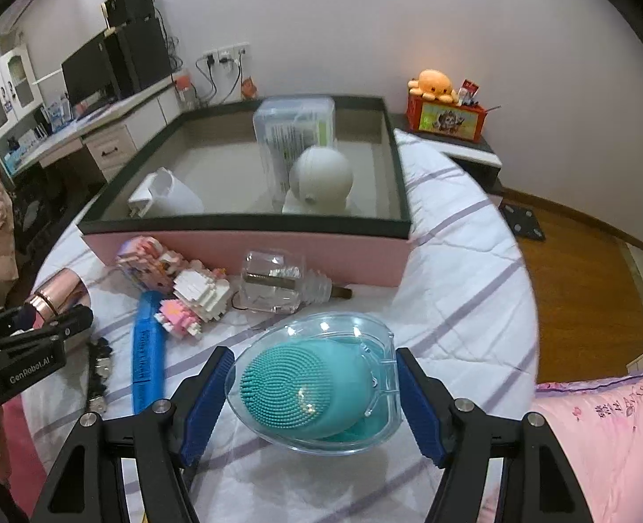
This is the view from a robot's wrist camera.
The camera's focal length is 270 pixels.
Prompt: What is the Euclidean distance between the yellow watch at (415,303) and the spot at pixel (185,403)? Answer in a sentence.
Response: I don't see any yellow watch in this image.

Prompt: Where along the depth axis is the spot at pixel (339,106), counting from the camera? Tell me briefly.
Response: Somewhere near 302 mm.

